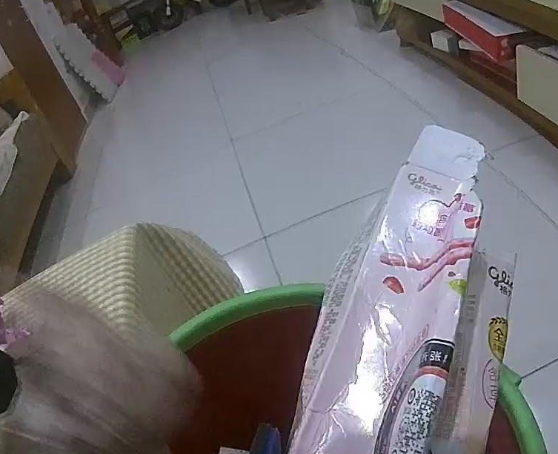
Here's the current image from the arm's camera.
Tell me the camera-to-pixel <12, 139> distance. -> Maybe 1.46 m.
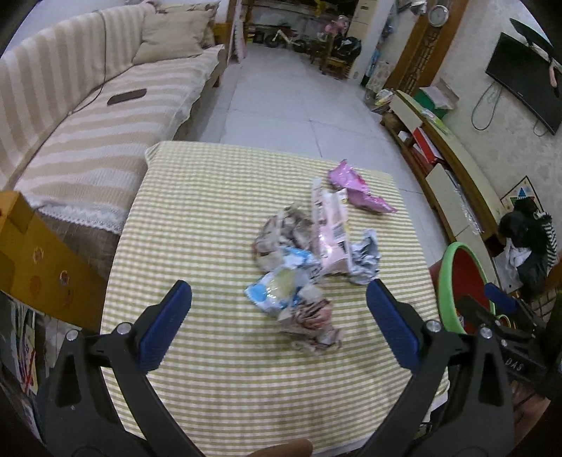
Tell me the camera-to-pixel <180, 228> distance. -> Maybe 0.29 m.
